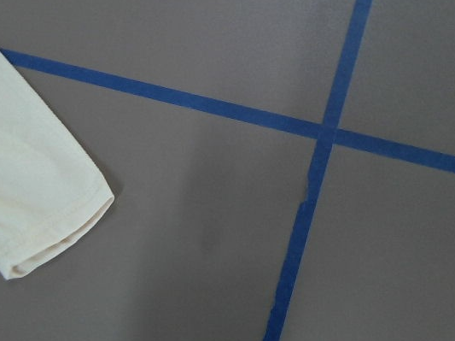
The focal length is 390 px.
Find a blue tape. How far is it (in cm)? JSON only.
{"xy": [288, 124], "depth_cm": 25.3}
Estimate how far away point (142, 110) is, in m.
0.27
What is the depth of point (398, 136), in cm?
24.2
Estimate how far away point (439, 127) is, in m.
0.24
